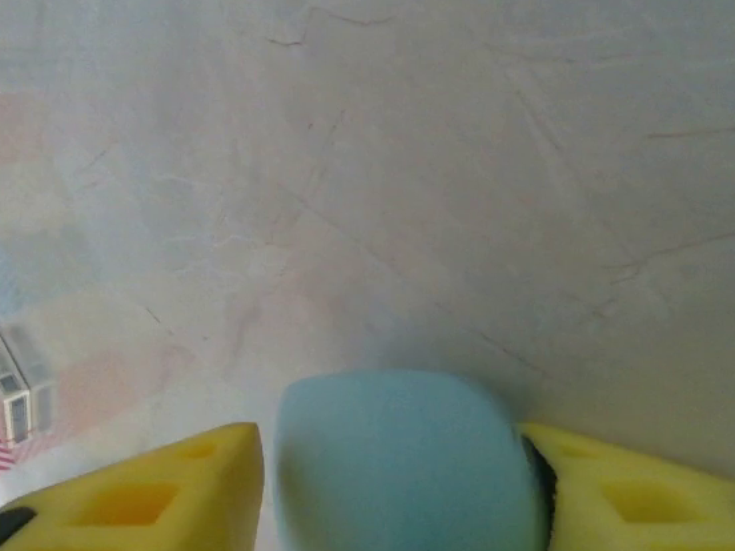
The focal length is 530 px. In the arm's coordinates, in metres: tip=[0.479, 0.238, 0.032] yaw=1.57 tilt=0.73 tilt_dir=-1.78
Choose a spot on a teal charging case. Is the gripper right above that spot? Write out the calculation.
Teal charging case: at (405, 465)
Spot straight below the gripper: (386, 450)
Gap right in the image ≈ 0.012 m
Gap up in the image ≈ 0.010 m (measured parallel to the ground, though from here the point appears below the landing spot)
Image right, in the arm's axes = (cos(yaw), sin(yaw)) = (cos(1.57), sin(1.57)) = (0.001, 1.000)
Image up, in the arm's axes = (-sin(yaw), cos(yaw)) = (-1.000, 0.001)
Move = gap right * image right + gap up * image up = 0.012 * (0.001, 1.000) + 0.010 * (-1.000, 0.001) = (-0.010, 0.012) m
Target = tip + move = (0.479, 0.238) + (-0.010, 0.012) = (0.469, 0.250) m
Distance to move = sqrt((-0.010)^2 + 0.012^2) = 0.016 m
Lined up (within 0.02 m)? 0.016 < 0.02, so yes
